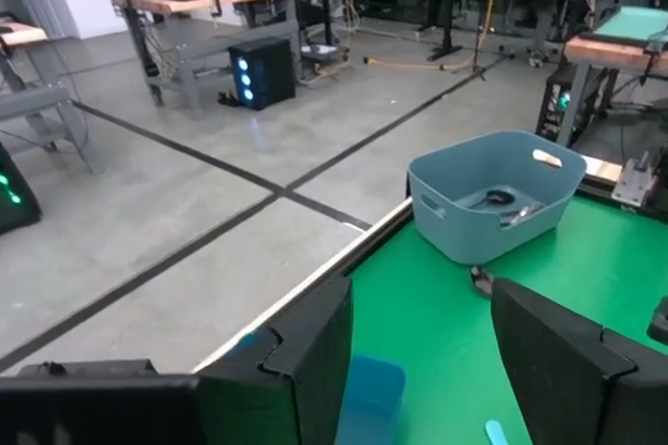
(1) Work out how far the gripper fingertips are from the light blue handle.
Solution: 37.4 centimeters.
